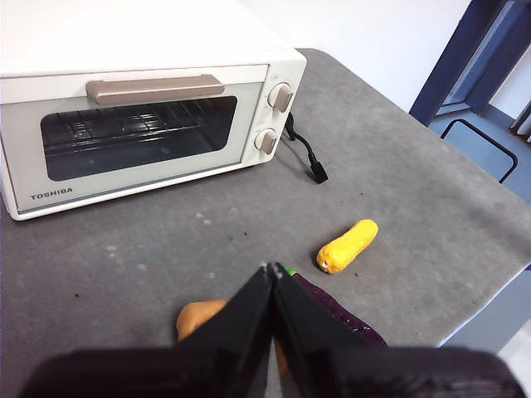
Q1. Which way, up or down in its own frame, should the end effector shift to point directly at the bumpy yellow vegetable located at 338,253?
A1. down

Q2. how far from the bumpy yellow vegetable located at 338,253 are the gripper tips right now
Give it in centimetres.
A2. 38.3

